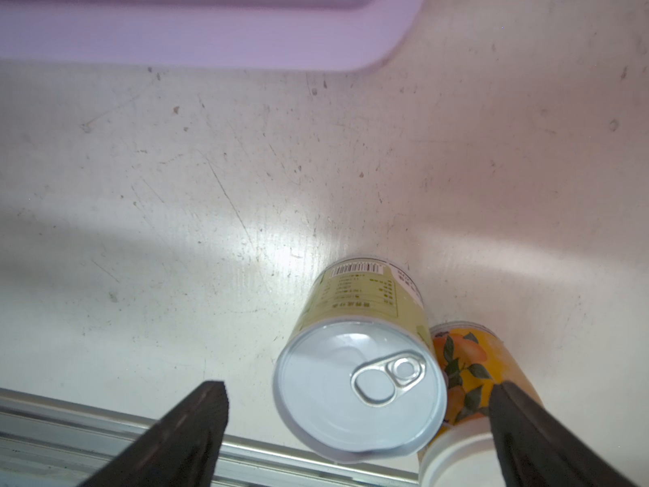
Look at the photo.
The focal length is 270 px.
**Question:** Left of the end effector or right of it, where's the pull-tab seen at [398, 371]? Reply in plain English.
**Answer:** From the hand's current position, the pull-tab seen at [398, 371] is to the right.

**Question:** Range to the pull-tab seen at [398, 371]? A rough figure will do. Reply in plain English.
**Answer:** The pull-tab seen at [398, 371] is at a depth of 0.11 meters.

